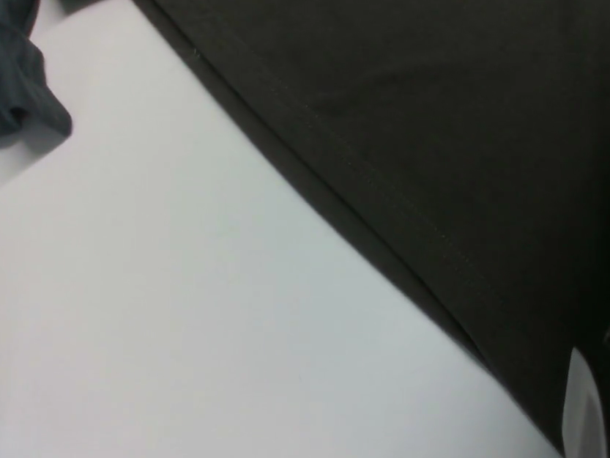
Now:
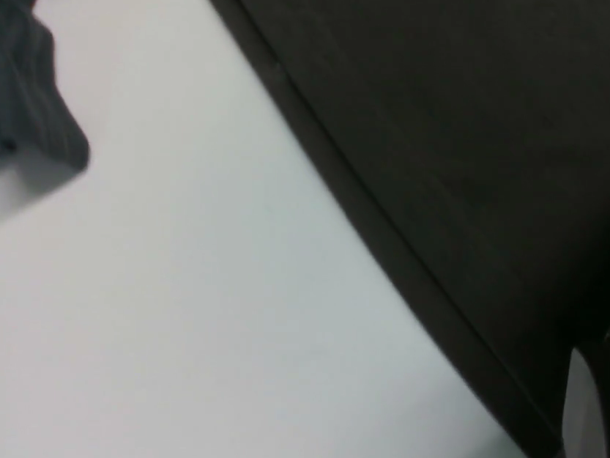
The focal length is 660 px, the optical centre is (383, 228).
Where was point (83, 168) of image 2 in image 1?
[69, 134]
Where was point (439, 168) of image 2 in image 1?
[307, 101]
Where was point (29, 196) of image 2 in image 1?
[32, 158]
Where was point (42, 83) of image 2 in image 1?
[37, 81]
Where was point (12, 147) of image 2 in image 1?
[19, 120]
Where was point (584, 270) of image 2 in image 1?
[408, 150]
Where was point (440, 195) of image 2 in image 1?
[309, 117]
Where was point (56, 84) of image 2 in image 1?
[46, 84]
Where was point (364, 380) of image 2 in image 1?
[267, 242]
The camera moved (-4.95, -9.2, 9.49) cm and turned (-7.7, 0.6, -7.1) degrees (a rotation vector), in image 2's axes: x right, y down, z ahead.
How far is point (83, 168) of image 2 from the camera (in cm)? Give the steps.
Same point in image 1: (69, 134)
Lens distortion: small
With the camera's turn undone = (69, 134) rotated by (7.7, -0.6, 7.1) degrees = (70, 0)
Parallax in y = 0 - 168 = -168 px
Pixels from centre = 0 - 228 = -228 px
Depth = (focal length * move down - pixels from centre * move ahead) / parallax = (660 * (-9.2) - (-228) * 9.49) / (-168) = (-6072 - (-2163.72)) / (-168) = -3908.28 / (-168) = 23.3 cm
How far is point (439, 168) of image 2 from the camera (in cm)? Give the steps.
Same point in image 1: (307, 101)
Lens distortion: small
With the camera's turn undone = (307, 101) rotated by (7.7, -0.6, 7.1) degrees = (320, -3)
Parallax in y = -3 - 168 = -171 px
Pixels from centre = -3 - 228 = -231 px
Depth = (focal length * move down - pixels from centre * move ahead) / parallax = (660 * (-9.2) - (-231) * 9.49) / (-171) = (-6072 - (-2192.19)) / (-171) = -3879.81 / (-171) = 22.7 cm
